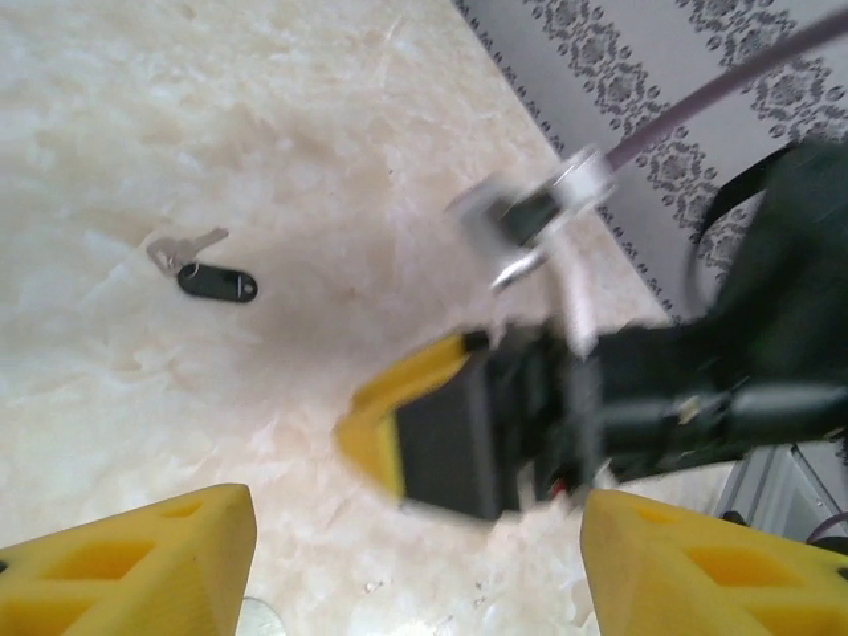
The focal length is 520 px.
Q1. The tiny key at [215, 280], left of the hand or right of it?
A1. left

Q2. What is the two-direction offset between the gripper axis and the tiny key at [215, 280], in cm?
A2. left: 12.7 cm, down: 4.6 cm

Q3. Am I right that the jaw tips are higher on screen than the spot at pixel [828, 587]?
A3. yes

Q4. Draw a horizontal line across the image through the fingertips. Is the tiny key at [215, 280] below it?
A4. no

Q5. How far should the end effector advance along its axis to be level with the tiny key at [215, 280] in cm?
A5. 23.1 cm

